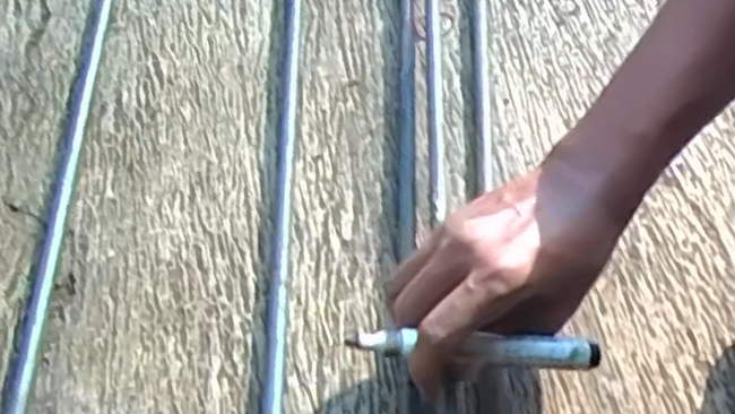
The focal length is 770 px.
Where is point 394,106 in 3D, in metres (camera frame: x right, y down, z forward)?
(0.019, -0.072, 0.557)

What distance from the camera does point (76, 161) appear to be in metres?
0.545

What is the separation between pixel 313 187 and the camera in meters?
0.521

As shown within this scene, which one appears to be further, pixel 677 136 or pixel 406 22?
pixel 406 22

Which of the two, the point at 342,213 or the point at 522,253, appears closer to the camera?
the point at 522,253

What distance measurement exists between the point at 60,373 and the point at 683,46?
387 millimetres

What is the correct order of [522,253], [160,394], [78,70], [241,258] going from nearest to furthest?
[522,253] → [160,394] → [241,258] → [78,70]

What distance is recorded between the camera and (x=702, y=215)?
1.659 feet

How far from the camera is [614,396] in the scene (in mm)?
441

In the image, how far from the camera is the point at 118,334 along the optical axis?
1.529ft

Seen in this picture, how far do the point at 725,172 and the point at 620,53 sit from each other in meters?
0.123

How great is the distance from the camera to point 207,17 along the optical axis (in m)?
0.612

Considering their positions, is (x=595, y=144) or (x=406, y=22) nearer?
(x=595, y=144)

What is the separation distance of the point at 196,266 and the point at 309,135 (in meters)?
0.125

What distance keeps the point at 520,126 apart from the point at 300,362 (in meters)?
0.228

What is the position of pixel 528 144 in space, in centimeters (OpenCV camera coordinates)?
(11.2, -4.4, 53.7)

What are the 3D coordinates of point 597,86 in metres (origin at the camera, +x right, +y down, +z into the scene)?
(0.170, -0.089, 0.568)

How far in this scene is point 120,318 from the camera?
18.59 inches

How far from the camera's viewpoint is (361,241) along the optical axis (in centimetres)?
49.9

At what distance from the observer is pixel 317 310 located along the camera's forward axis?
0.473m

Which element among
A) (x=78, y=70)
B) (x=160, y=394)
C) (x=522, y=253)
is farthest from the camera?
(x=78, y=70)

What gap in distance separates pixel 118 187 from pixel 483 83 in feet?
0.885

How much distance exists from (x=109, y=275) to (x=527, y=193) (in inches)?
10.58
